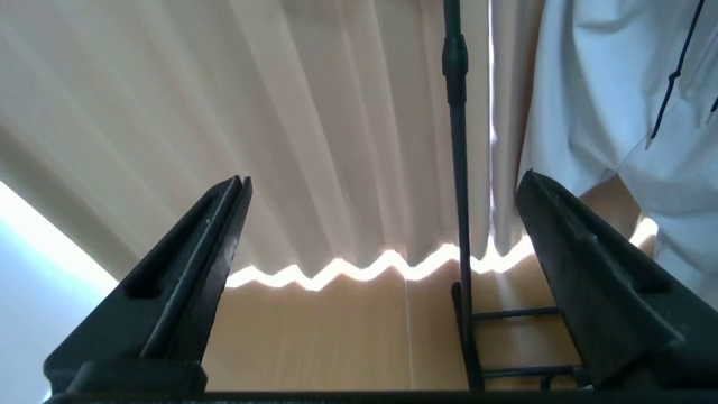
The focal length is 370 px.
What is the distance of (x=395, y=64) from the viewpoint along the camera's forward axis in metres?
0.784

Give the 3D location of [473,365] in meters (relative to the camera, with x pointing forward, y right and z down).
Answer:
(0.991, 0.321, 0.444)

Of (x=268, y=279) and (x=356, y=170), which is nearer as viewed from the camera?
(x=356, y=170)

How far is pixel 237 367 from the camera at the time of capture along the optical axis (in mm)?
1120

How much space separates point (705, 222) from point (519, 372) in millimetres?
623

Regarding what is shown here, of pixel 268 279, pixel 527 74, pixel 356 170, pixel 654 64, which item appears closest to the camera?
pixel 654 64

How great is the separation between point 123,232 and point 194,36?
0.768 m

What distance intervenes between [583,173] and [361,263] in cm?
76.9

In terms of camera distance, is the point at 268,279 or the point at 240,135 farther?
the point at 268,279

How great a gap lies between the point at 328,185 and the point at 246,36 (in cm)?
44.6

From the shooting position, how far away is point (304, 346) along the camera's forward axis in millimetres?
1123

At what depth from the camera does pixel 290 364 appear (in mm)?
1094

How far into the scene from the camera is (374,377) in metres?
1.015

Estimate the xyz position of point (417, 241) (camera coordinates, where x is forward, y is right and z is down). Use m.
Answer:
(1.182, 0.198, 0.124)

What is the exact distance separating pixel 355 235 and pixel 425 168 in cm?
36.2

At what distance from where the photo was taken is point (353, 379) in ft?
3.349

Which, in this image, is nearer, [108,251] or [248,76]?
[248,76]

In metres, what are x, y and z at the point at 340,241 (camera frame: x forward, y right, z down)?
(1.237, -0.056, 0.129)

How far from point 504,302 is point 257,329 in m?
0.803

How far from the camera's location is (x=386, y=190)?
1.058 metres

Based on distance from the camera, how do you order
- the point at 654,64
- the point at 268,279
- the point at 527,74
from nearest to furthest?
the point at 654,64 < the point at 527,74 < the point at 268,279

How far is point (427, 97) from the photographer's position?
84.1 centimetres

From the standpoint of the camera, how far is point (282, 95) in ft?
2.866
